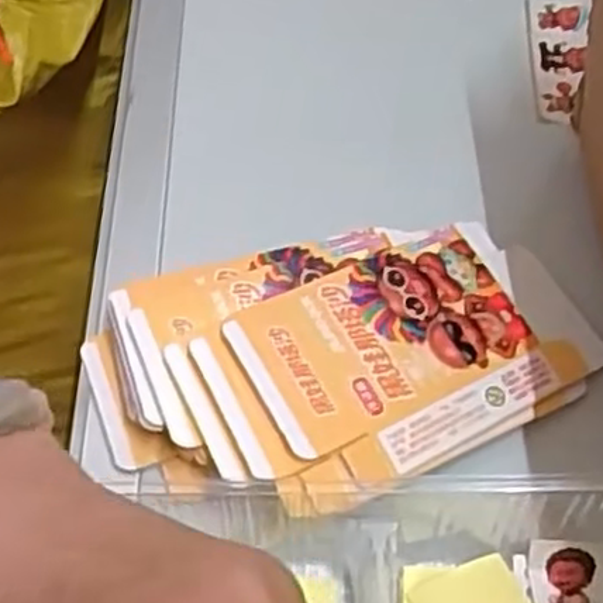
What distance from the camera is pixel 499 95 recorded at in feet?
1.560

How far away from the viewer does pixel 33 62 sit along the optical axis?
532 millimetres

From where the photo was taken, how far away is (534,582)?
1.140ft

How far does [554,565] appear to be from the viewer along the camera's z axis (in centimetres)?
34.9

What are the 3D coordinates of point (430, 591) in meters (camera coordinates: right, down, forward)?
(0.046, 0.103, 0.344)

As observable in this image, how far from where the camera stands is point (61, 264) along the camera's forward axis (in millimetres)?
808

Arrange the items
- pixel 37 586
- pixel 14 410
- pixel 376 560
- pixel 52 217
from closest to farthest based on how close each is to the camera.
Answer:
pixel 37 586 < pixel 14 410 < pixel 376 560 < pixel 52 217

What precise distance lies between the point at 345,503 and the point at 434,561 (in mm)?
44

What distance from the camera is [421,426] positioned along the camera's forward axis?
35.5cm

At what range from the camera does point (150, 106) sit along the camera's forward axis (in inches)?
24.68

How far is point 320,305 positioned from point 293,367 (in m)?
0.031

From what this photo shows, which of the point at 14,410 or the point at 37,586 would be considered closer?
the point at 37,586

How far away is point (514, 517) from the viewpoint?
350 mm

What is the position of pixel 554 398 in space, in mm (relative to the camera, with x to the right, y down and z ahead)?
(102, 38, 379)

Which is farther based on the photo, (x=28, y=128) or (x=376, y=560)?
(x=28, y=128)

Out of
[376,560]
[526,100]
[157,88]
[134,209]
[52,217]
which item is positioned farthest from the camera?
[52,217]

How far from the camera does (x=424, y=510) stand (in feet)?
1.169

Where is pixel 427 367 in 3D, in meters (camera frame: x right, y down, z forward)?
(0.049, 0.025, 0.368)

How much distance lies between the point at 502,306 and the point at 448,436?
6.4 cm

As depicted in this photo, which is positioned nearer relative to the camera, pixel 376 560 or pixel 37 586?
pixel 37 586

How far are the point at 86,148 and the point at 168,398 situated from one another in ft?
1.361

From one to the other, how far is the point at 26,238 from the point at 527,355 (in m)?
0.528

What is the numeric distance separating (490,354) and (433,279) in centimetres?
3.9
